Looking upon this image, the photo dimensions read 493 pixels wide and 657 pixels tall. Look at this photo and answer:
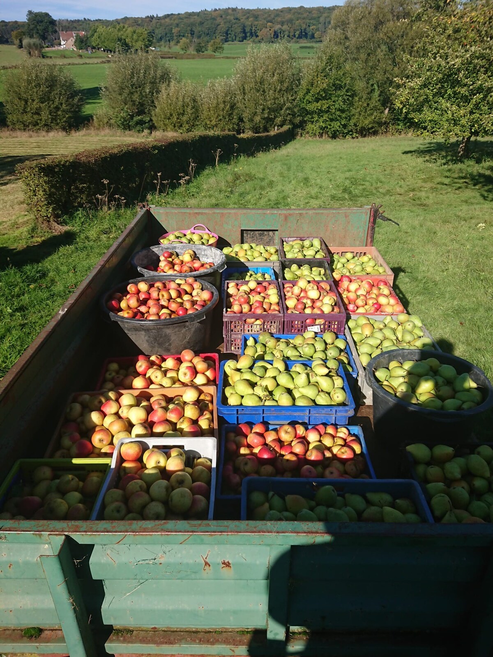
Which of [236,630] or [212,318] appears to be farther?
[212,318]

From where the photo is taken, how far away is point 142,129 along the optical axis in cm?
2861

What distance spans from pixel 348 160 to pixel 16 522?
77.5 feet

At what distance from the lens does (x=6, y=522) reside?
1.74 meters

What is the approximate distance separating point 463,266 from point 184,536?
28.5ft

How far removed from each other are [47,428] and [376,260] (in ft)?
17.3

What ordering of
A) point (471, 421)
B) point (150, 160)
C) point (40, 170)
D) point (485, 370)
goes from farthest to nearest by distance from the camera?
point (150, 160) → point (40, 170) → point (485, 370) → point (471, 421)

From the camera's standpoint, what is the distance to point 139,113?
28.5m

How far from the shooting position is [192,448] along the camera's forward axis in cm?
318

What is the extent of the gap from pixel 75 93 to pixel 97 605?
35.0 m

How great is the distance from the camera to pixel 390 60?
32.1 m

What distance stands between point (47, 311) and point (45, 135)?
2721cm

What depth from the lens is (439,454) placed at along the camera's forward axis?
10.3ft

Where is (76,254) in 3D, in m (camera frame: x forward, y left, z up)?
(9.39, 3.89, 1.70)

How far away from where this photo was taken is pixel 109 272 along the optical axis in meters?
5.09

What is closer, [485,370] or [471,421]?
[471,421]

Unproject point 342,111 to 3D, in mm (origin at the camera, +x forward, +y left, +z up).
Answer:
(32094, -7504, 16985)

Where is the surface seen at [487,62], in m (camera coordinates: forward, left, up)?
(11.98, -7.03, 7.77)

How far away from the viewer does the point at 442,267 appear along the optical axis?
852cm

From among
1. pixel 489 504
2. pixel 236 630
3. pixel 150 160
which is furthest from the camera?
pixel 150 160

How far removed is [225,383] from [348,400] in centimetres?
117

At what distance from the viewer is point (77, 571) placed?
190cm

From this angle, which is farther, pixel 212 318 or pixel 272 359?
pixel 212 318
